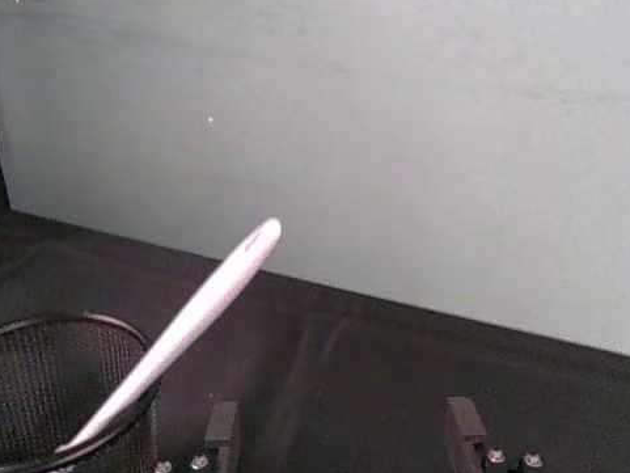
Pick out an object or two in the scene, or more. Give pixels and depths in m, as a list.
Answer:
- spoon [204, 304]: 0.177 m
- cup [20, 447]: 0.236 m

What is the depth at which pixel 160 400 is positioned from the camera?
340mm

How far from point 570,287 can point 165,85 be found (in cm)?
65.4

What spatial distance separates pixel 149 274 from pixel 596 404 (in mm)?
360

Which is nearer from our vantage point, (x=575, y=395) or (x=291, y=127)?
(x=575, y=395)

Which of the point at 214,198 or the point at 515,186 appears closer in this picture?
the point at 515,186

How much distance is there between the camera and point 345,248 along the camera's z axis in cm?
79.9

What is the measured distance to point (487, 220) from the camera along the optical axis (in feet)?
2.350

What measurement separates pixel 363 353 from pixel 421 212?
0.392 meters

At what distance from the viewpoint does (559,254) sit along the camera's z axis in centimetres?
71.1

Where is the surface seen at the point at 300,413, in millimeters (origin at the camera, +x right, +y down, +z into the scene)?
(-9, 114, 333)

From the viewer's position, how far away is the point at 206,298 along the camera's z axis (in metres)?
0.177

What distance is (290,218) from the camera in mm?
802

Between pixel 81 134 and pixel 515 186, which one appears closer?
pixel 515 186

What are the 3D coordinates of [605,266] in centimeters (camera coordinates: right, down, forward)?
(39.3, 4.1, 70.0)

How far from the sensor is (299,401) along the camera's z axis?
1.121ft

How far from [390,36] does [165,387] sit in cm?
50.2

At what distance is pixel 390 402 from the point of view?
0.345m
